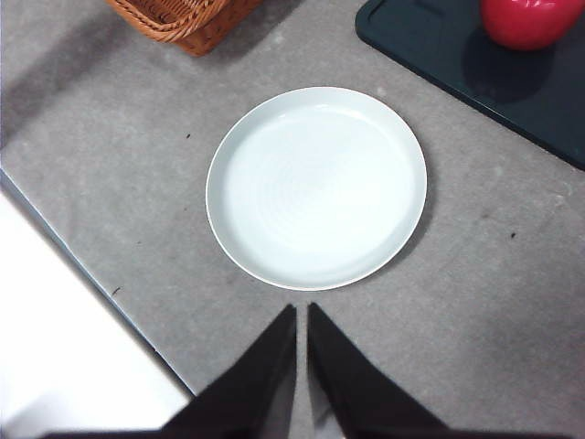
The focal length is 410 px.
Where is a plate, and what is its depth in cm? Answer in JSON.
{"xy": [316, 187], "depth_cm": 35.8}
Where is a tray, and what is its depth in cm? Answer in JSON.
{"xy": [438, 54], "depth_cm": 38.0}
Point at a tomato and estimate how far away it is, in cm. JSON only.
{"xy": [532, 21], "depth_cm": 31.9}
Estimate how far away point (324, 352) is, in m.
0.09
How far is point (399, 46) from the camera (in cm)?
39.0
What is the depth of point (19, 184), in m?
0.42
